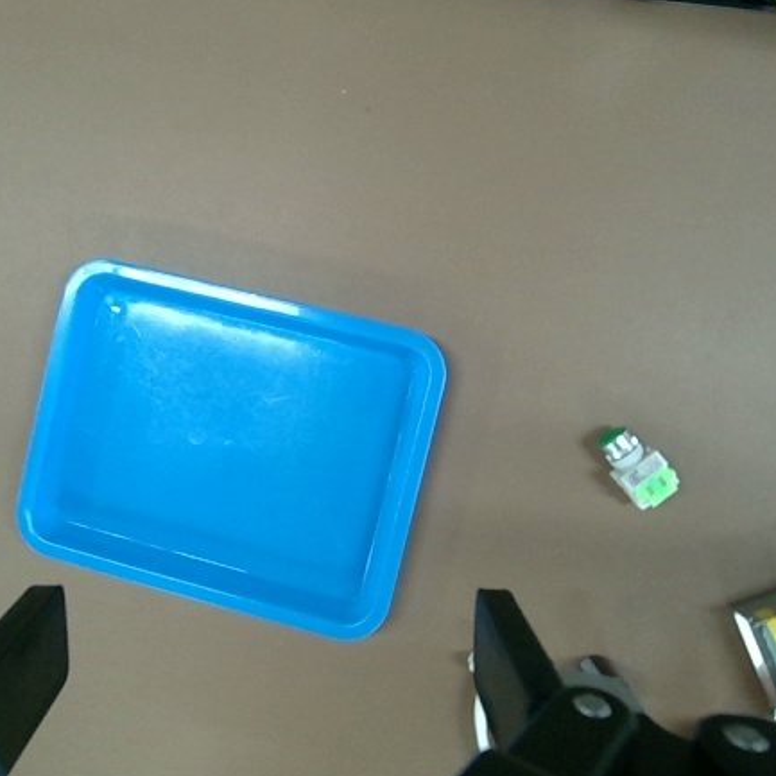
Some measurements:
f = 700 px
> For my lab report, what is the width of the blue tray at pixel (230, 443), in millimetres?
Something like 331 mm.
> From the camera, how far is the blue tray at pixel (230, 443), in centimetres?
Estimated at 61.2 cm.
